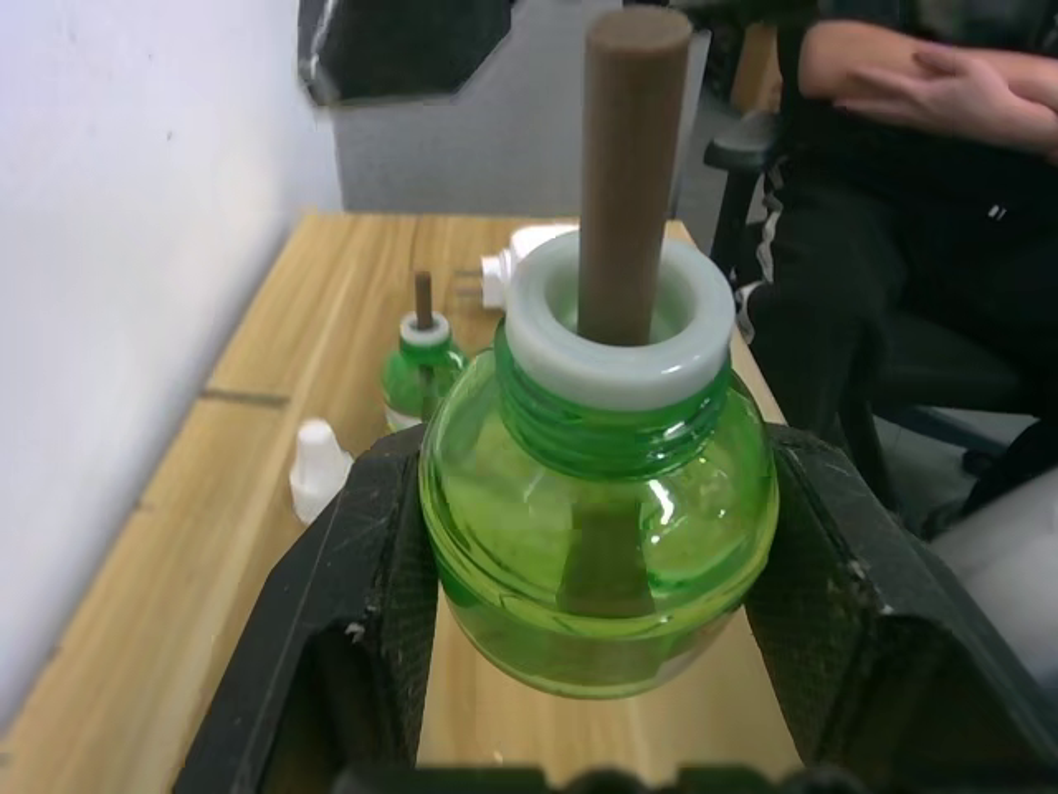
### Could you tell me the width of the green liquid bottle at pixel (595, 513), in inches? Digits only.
1.6

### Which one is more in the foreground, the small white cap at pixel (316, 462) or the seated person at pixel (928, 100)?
small white cap

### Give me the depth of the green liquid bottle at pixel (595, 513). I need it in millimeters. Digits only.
67

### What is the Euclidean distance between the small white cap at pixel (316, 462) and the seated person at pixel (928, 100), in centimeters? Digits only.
79.8

